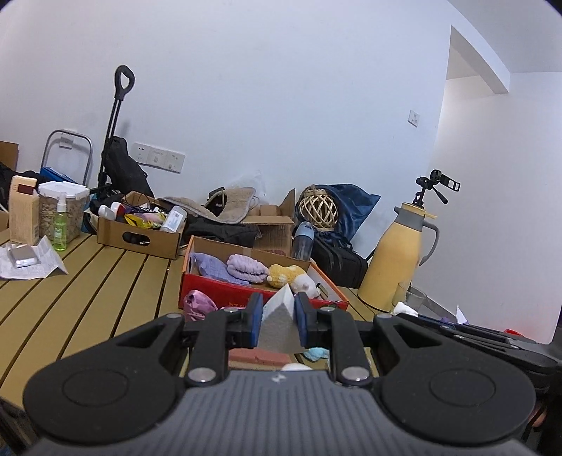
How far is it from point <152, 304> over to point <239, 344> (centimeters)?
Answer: I get 36.7 cm.
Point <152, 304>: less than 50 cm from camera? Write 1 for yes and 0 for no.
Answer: 1
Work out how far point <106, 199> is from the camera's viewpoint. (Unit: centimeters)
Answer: I'd estimate 69.9 cm.
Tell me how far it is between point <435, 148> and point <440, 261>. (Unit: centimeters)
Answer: Close to 123.0 cm.
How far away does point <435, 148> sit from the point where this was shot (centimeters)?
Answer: Estimated at 239.9 cm.
